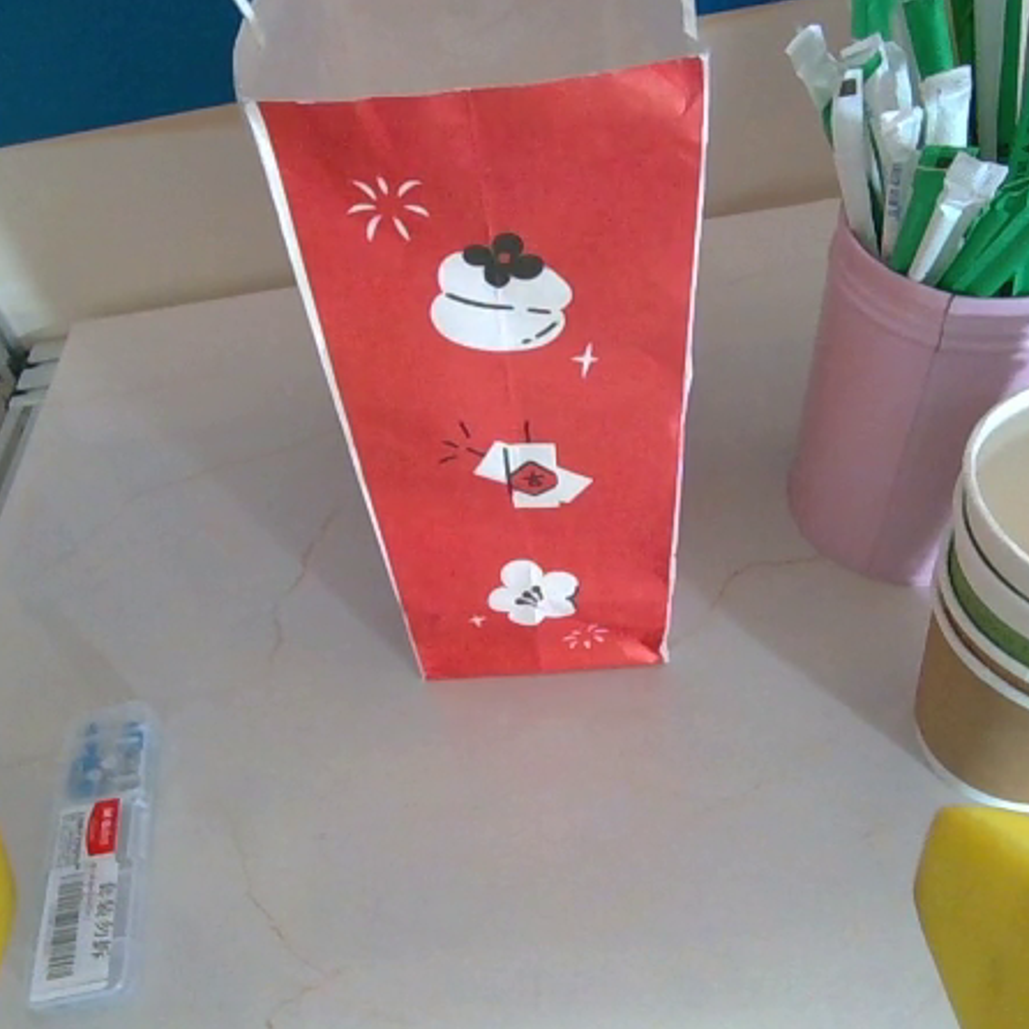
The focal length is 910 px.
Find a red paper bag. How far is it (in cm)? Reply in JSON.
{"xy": [483, 139], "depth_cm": 21.9}
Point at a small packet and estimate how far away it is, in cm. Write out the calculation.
Position in the image: (104, 804)
Edges: (78, 999), (120, 707)
Apparent size = √((120 - 78)² + (999 - 707)²) = 295 px
True size ≈ 12.4 cm
Distance from the camera = focal length · true size / apparent size = 910 · 12.4 / 295 = 38.3 cm
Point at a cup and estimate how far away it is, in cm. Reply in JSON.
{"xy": [914, 361], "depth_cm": 31.9}
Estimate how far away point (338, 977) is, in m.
0.338
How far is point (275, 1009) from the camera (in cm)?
33.4
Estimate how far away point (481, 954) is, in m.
0.335
